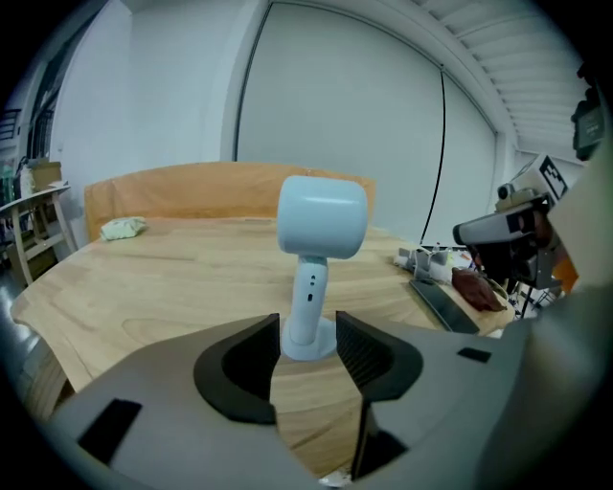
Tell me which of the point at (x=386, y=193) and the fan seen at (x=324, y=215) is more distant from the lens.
the point at (x=386, y=193)
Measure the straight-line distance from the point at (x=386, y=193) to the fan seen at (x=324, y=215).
47.0 inches
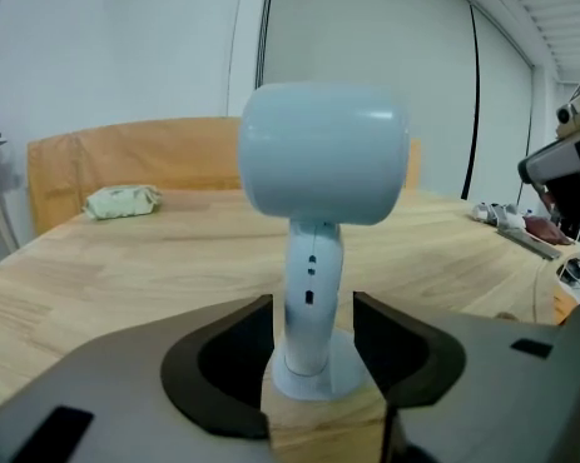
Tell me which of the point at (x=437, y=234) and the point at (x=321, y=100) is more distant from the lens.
the point at (x=437, y=234)
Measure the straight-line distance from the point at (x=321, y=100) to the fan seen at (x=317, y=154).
0.8 inches
